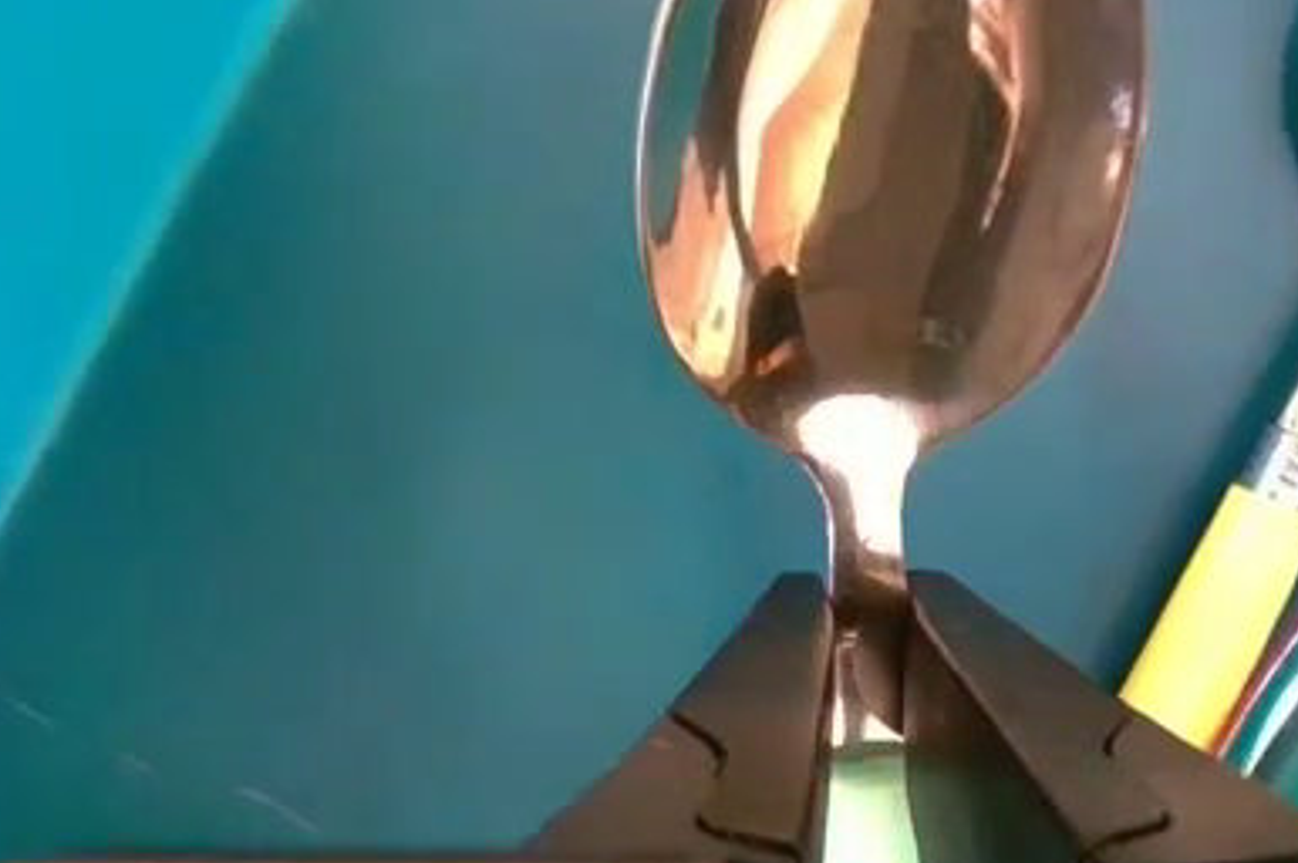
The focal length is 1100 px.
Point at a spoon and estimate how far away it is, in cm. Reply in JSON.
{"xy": [895, 82], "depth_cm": 9.0}
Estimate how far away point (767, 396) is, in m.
0.10
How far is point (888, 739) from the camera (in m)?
0.10
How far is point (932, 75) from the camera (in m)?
0.09
